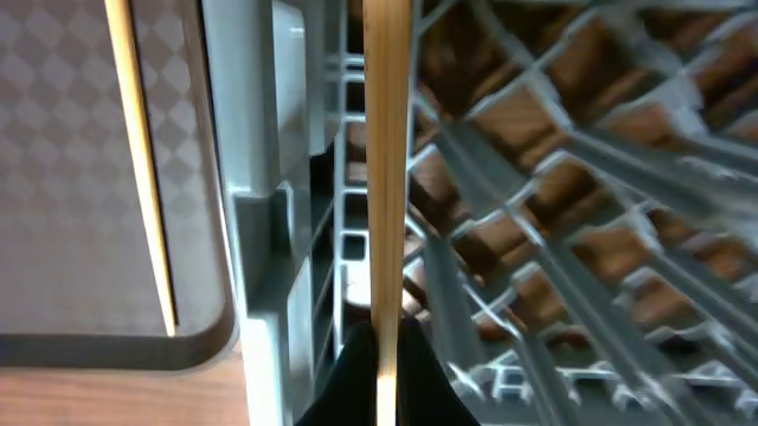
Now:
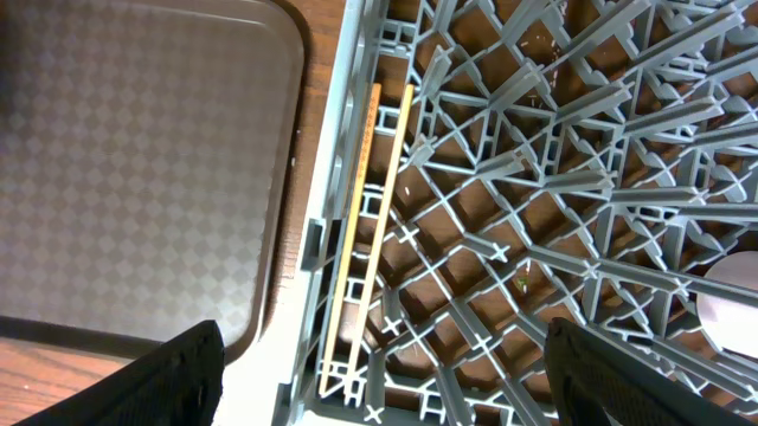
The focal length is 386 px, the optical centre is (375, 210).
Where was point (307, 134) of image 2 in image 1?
out of view
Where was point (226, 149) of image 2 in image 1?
[88, 22]
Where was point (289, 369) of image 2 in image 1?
out of view
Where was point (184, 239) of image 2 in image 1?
[82, 198]
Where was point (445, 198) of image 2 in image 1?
[537, 64]
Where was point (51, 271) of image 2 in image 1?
out of view
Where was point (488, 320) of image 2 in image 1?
[595, 258]
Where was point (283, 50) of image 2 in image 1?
out of view
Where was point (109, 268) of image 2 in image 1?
out of view
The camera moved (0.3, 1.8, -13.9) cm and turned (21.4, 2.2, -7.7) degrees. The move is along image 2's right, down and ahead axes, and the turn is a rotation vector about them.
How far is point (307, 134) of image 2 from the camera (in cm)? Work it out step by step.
Same point in image 1: out of view, so can't triangulate
Estimated depth ~ 31.4 cm
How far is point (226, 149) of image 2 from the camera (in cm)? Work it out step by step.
Same point in image 1: (88, 22)
Lens distortion: small
With the camera's turn undone = (88, 22) rotated by (-21.4, -2.2, 7.7) degrees = (116, 143)
Parallax in x = 116 - 226 = -110 px
Pixels from centre = 116 - 375 = -259 px
Depth = (focal length * move right - pixels from centre * move ahead) / parallax = (386 * 0.3 - (-259) * (-13.9)) / (-110) = (115.8 - 3600.1) / (-110) = -3484.3 / (-110) = 31.7 cm
